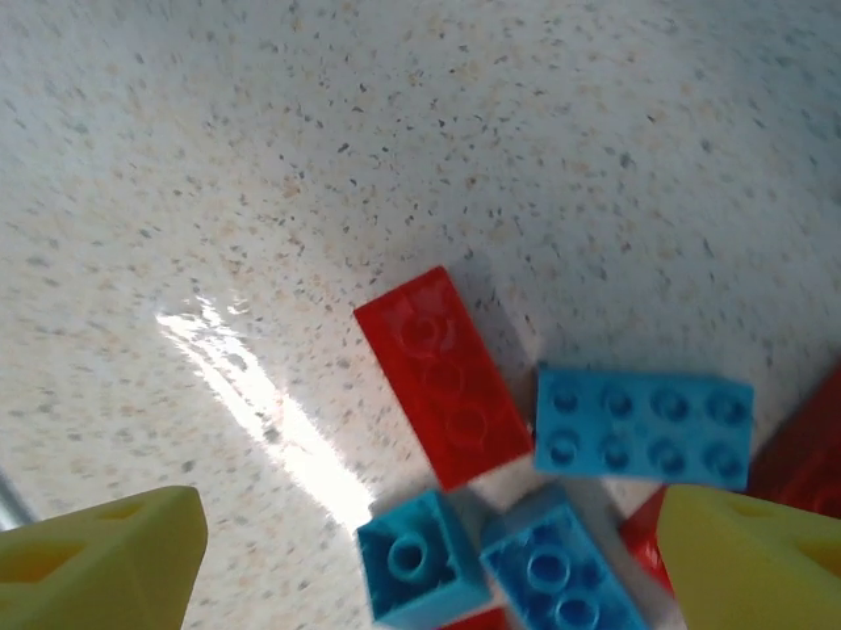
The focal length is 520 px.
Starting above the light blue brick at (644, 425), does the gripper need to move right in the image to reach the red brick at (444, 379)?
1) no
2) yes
1)
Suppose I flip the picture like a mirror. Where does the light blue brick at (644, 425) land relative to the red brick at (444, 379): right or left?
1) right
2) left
2)
